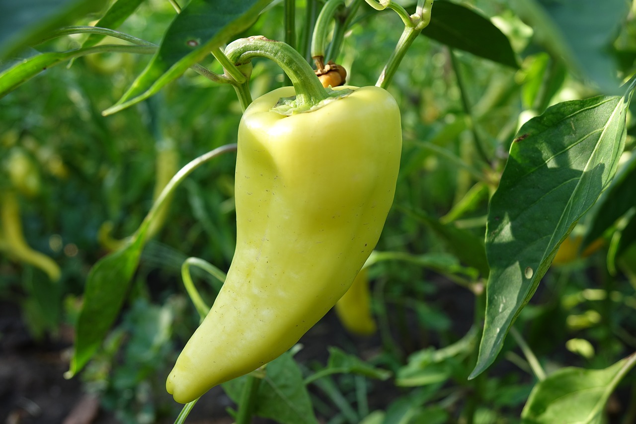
[request] Which lies at a shorter distance from the camera: the pepper stem at pixel (287, 65) or the thin green stalk at pixel (467, 108)?
[reply] The pepper stem
[request] How far off is the thin green stalk at pixel (467, 108) from the green leaf at pixel (545, 201)?
[reply] Roughly 15 centimeters
[request] Next, the distance between the pepper fruit at pixel (295, 229) and the pepper stem at pixel (287, 65).
[reply] Roughly 5 centimeters
[request] What depth does the camera see the pepper fruit at pixel (295, 229) at?
[reply] Roughly 28 centimeters
[request] What is the length of the green leaf at pixel (545, 201) at its widest or tallest, whichever is longer?
[reply] Roughly 11 centimeters
[request] How long is the pepper fruit at pixel (295, 229)?
[reply] Roughly 12 centimeters
